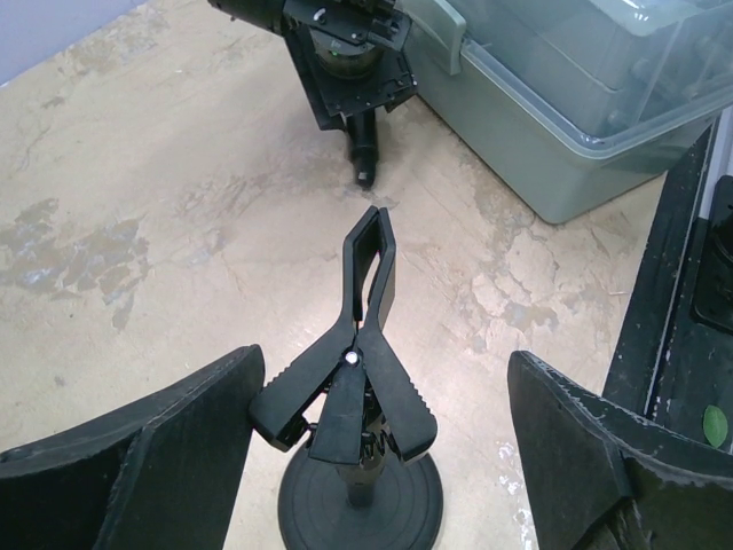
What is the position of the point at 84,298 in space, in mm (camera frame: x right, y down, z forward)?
(-233, 20, 429)

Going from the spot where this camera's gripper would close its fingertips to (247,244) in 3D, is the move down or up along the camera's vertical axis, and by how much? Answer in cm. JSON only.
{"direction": "up", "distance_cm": 5.3}

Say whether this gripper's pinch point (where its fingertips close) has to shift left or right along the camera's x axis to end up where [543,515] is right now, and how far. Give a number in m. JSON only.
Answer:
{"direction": "right", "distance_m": 0.033}

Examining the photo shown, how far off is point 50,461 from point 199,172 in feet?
1.562

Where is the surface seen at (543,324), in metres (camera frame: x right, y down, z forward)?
(0.152, 0.043, 0.413)

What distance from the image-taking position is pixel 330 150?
1.740ft

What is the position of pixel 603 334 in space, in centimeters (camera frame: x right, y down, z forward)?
(20.3, 5.1, 40.7)

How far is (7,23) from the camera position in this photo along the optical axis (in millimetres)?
569

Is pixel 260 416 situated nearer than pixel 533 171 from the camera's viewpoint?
Yes

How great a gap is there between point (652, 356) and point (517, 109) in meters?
0.239

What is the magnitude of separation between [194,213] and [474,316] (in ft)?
0.913

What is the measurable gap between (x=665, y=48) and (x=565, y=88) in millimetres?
74

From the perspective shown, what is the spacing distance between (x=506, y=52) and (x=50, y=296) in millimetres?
437

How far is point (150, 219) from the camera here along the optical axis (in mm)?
477

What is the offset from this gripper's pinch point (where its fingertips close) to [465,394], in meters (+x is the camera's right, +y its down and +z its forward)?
(0.072, 0.068, 0.230)

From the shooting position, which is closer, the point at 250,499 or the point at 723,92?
the point at 250,499

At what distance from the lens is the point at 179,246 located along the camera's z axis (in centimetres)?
45.9

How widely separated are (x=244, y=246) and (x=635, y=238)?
374 millimetres

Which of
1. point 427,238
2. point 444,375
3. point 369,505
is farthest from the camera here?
point 427,238

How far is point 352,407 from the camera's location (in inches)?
5.44

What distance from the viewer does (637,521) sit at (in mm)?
64

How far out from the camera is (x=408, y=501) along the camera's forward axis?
0.329 m

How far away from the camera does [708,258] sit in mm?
438

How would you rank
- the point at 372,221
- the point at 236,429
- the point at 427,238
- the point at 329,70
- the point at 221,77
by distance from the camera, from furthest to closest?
the point at 221,77 > the point at 427,238 > the point at 329,70 > the point at 372,221 > the point at 236,429

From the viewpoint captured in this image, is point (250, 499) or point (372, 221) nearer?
point (372, 221)

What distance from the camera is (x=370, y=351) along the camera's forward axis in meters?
0.144

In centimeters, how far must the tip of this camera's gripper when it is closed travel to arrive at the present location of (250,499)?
24.4
